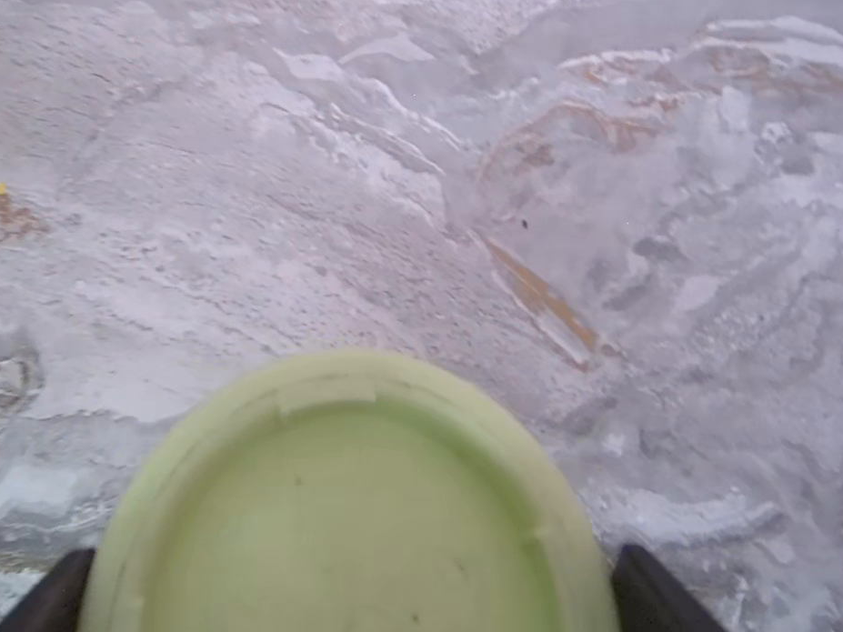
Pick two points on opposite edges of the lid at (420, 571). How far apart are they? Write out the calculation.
Real size ≈ 7.8 cm
Endpoints: (92, 571), (606, 571)
Size in pixels = 606 − 92 = 514 px
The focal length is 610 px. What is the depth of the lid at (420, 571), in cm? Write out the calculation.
Depth = focal length × real size ÷ size in pixels = 610 × 7.8 ÷ 514 = 9.3 cm
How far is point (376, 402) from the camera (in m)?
0.103
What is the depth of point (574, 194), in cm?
22.1
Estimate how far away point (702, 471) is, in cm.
18.5
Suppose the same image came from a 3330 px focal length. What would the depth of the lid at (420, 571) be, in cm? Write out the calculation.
Depth = focal length × real size ÷ size in pixels = 3330 × 7.8 ÷ 514 = 50.5 cm
